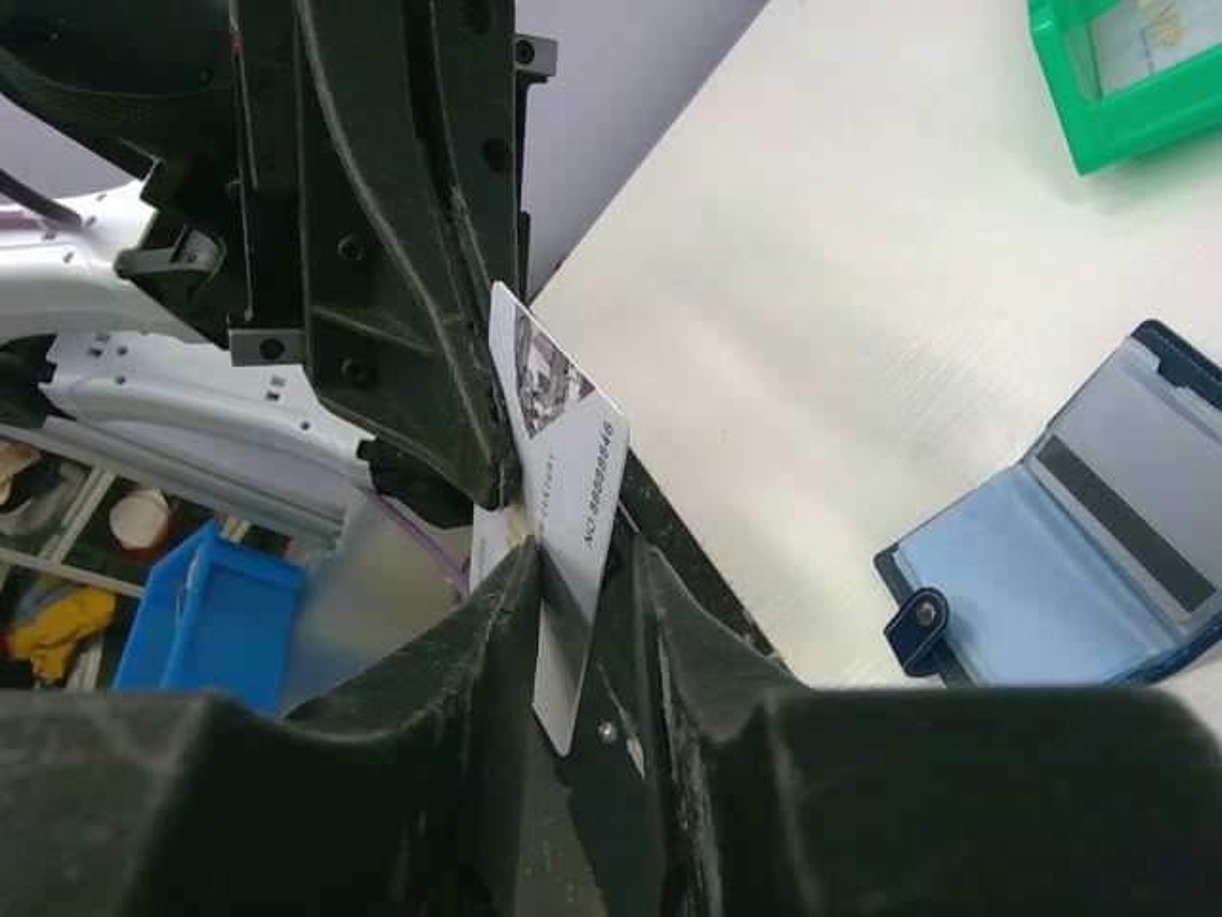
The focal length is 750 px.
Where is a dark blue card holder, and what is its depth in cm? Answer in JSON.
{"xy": [1072, 572], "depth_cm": 29.0}
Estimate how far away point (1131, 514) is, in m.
0.275
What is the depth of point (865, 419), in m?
0.400
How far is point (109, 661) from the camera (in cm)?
216.9
